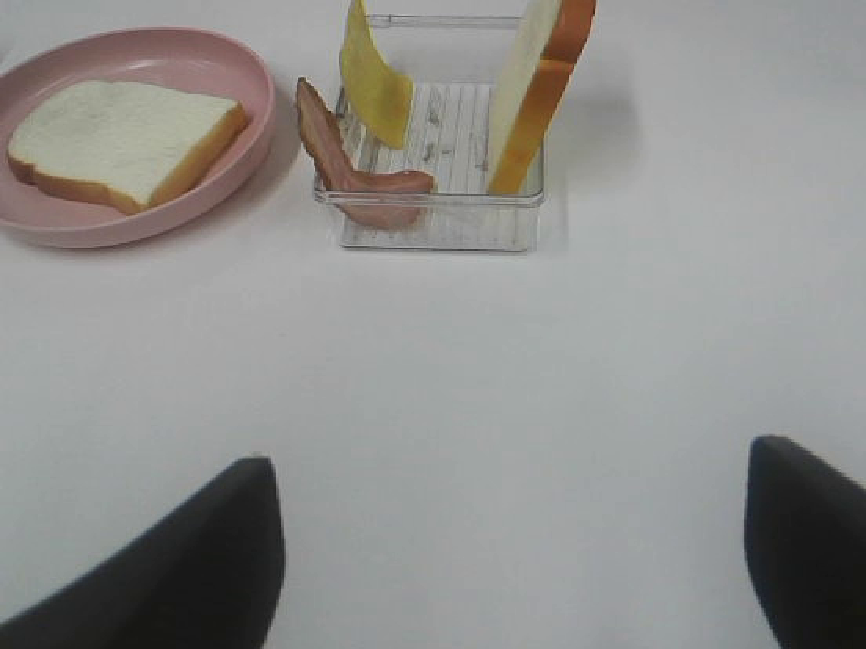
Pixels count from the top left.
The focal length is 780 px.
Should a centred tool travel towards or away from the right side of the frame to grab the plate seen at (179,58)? away from
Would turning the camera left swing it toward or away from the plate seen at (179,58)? toward
